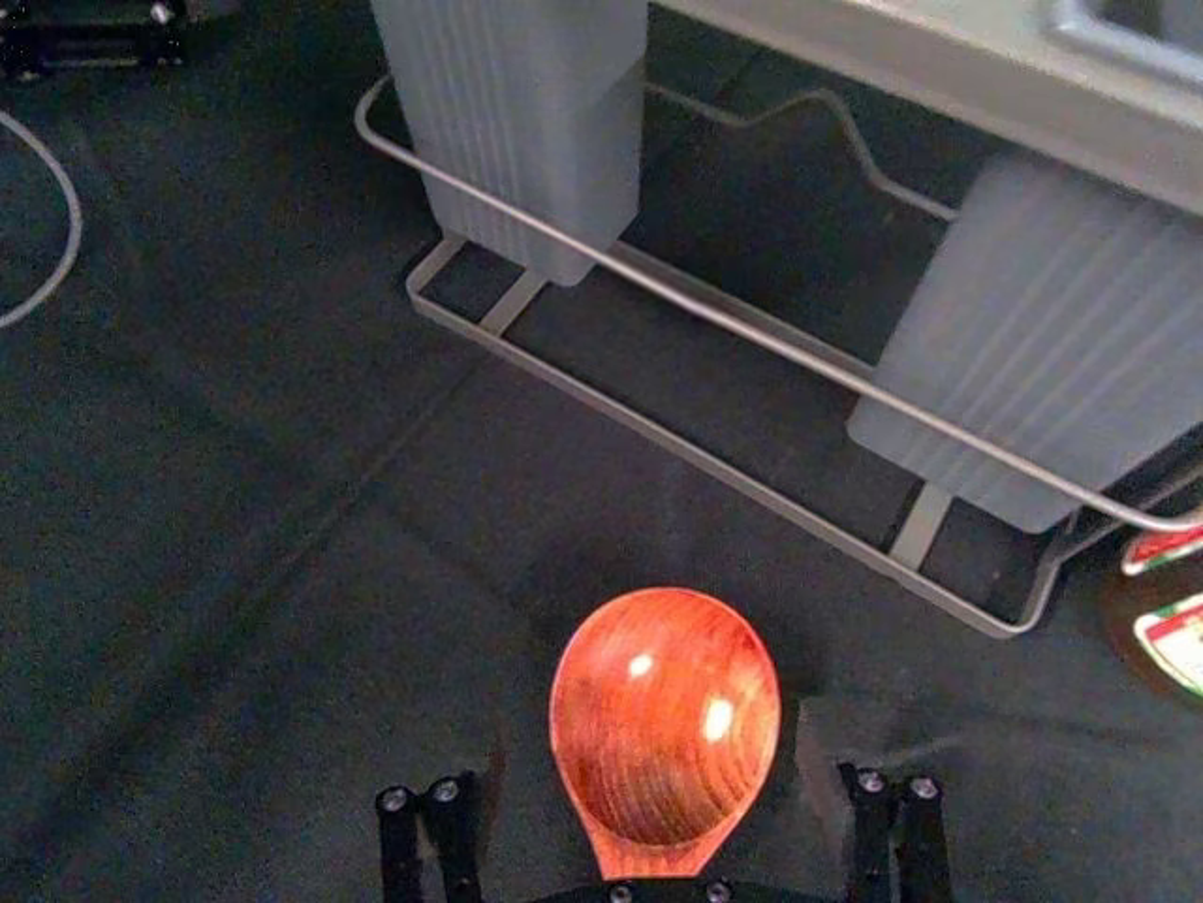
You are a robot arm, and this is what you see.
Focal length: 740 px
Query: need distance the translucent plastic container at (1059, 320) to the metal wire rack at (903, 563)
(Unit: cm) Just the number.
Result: 11.7
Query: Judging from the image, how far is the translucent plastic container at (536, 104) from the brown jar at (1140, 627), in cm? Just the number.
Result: 22.2
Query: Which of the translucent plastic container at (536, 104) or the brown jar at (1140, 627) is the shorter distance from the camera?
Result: translucent plastic container
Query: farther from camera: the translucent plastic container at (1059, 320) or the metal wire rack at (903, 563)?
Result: metal wire rack
